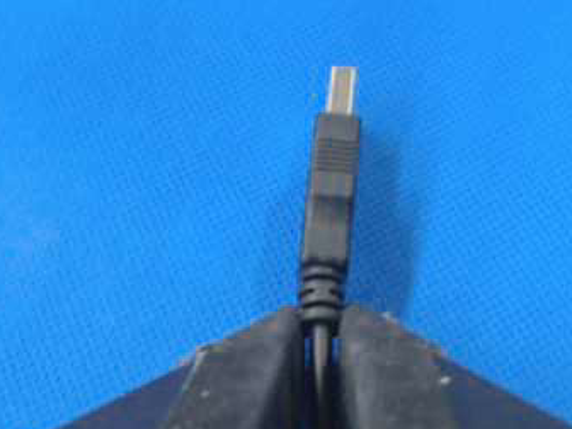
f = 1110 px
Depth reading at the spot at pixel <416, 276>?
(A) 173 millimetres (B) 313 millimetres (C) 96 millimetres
A

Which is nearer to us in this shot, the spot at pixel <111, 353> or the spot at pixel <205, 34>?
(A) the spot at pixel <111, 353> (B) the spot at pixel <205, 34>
A

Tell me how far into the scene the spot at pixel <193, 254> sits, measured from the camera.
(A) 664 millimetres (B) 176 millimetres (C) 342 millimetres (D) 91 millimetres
B

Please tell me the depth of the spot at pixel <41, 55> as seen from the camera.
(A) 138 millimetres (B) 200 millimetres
B

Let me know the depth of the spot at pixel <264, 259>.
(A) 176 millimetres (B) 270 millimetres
A

